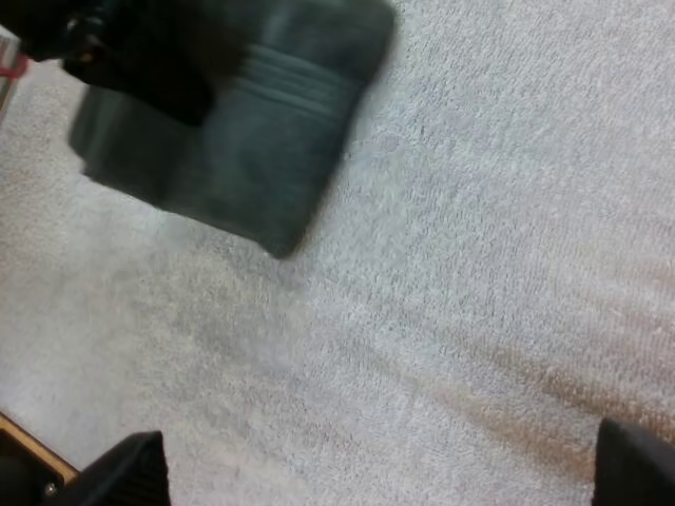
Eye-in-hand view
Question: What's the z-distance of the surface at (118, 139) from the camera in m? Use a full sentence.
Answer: The surface at (118, 139) has a depth from the camera of 0.373 meters.

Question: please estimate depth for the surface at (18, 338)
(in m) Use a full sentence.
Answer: From the lens, the surface at (18, 338) is about 0.467 meters away.

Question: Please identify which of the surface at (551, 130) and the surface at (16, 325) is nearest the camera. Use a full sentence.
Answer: Of the surface at (16, 325) and the surface at (551, 130), the one nearer the lens is the surface at (551, 130).

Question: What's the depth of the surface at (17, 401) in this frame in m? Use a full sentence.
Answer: The range from the camera to the surface at (17, 401) is 0.458 meters.

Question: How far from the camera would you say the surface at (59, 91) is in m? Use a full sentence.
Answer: The camera's distance to the surface at (59, 91) comes out to 0.485 meters.

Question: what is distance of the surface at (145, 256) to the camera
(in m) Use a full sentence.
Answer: The surface at (145, 256) appears at a camera distance of 0.422 meters.

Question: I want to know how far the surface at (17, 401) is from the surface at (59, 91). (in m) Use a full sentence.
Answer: The real-world distance between the surface at (17, 401) and the surface at (59, 91) is approximately 0.229 meters.

